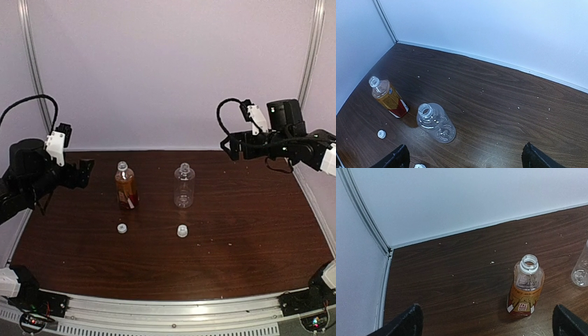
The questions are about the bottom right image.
lateral offset of the amber bottle near [525, 285] from the gripper fingers?

right by 0.065m

What's the along-axis gap between the gripper tips and the amber bottle near [525, 285]?

0.132m

